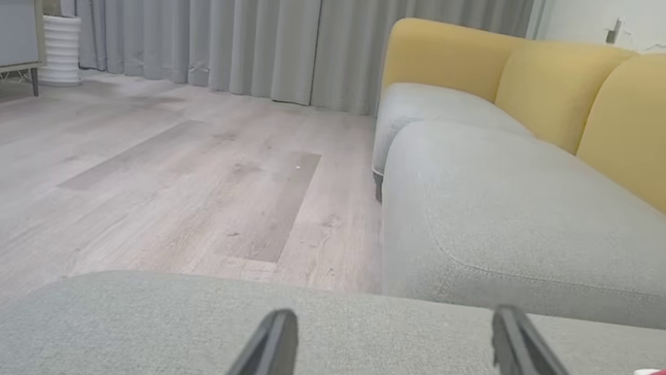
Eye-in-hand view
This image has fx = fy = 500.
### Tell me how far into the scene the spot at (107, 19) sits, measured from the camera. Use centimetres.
Somewhere near 375.7 centimetres.

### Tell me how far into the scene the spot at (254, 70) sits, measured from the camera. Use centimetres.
Somewhere near 378.5 centimetres.

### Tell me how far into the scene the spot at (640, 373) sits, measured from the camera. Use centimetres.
Somewhere near 32.5 centimetres.

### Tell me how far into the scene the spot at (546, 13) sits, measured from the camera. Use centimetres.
Somewhere near 317.6 centimetres.

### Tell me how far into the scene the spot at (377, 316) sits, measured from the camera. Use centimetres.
Somewhere near 42.1 centimetres.

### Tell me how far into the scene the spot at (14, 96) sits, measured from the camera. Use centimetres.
Somewhere near 276.4 centimetres.

